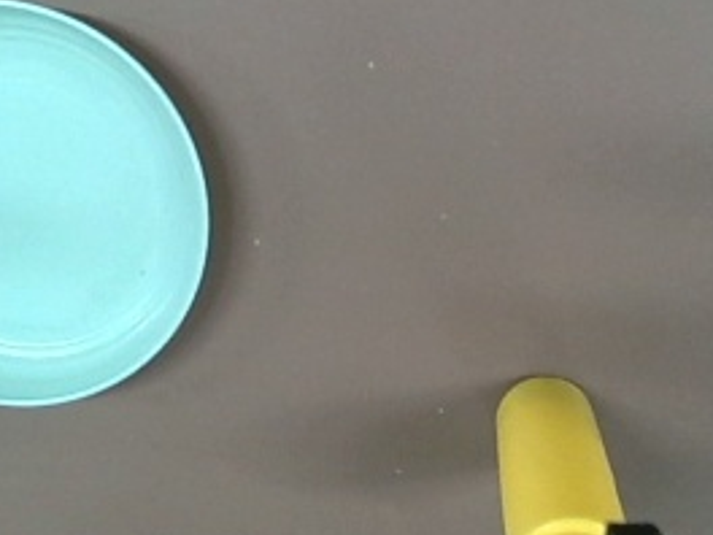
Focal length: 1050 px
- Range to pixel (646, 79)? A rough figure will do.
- Along the camera's viewing axis, pixel (646, 79) is 0.47 m out.
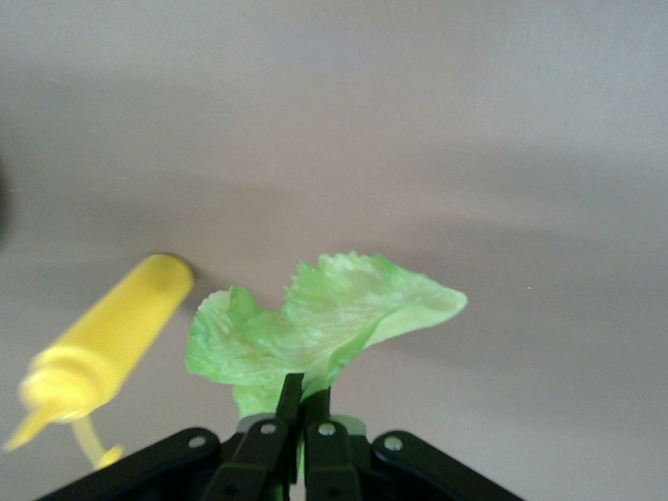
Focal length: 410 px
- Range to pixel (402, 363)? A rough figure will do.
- Along the camera's viewing axis, pixel (402, 363) is 0.39 m out.
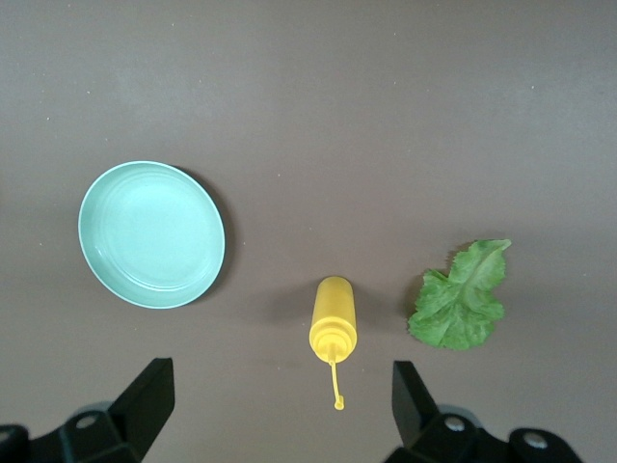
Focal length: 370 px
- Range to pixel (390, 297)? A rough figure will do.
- Along the camera's viewing axis, pixel (390, 297) is 0.50 m out.
